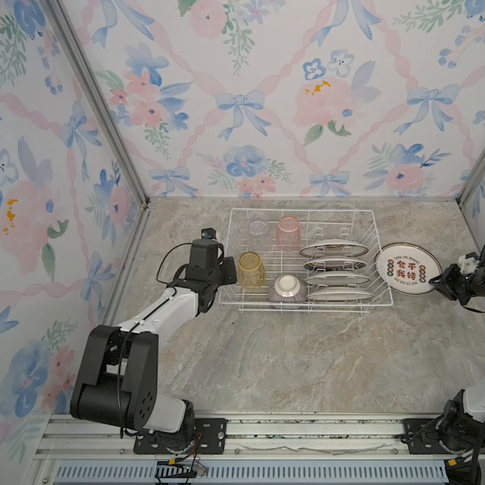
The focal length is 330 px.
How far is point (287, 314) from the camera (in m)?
0.942
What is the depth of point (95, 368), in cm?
44.8
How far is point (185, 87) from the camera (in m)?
0.944
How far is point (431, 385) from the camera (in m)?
0.829
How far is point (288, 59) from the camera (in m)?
0.894
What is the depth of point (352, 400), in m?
0.807
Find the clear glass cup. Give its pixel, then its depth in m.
(261, 224), 1.018 m
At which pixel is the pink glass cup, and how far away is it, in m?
(291, 236), 1.018 m
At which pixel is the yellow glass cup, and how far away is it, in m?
(252, 274), 0.925 m
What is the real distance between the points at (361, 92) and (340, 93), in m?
0.060
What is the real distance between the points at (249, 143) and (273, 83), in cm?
21.0
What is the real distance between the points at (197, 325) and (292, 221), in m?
0.408
